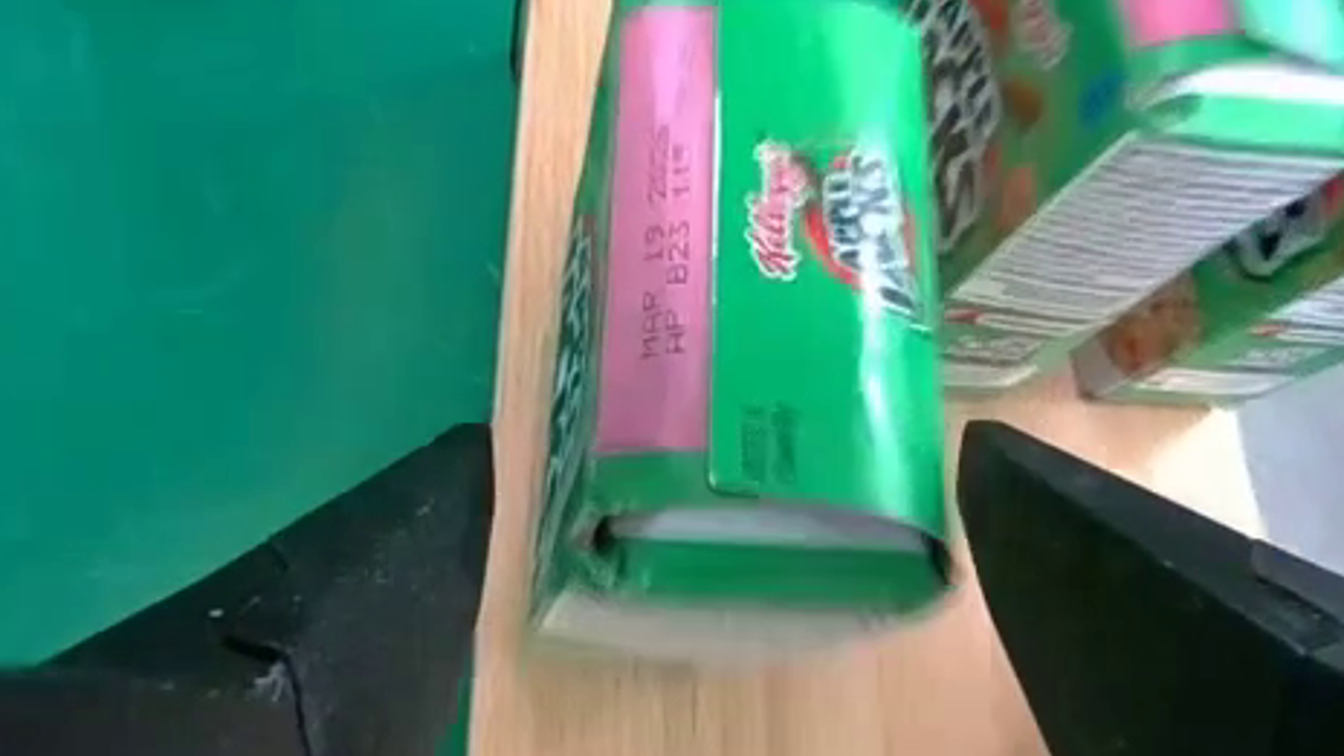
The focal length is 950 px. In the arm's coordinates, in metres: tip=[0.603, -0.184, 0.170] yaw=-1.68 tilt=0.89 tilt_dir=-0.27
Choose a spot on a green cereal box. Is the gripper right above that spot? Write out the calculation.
Green cereal box: pixel (737, 334)
Spot straight below the gripper: (753, 474)
Offset right in the picture: about -0.008 m
Offset up in the picture: about 0.004 m
Picture right, in the arm's axes = (cos(yaw), sin(yaw)) = (cos(-1.68), sin(-1.68)) = (-0.109, -0.994)
Picture up, in the arm's axes = (-sin(yaw), cos(yaw)) = (0.994, -0.109)
Move = offset right * picture right + offset up * picture up = -0.008 * (-0.109, -0.994) + 0.004 * (0.994, -0.109) = (0.005, 0.008) m
Target = tip + move = (0.603, -0.184) + (0.005, 0.008) = (0.608, -0.176) m
Distance to move = sqrt(0.005^2 + 0.008^2) = 0.009 m
Lined up (within 0.02 m)? 0.009 < 0.02, so yes
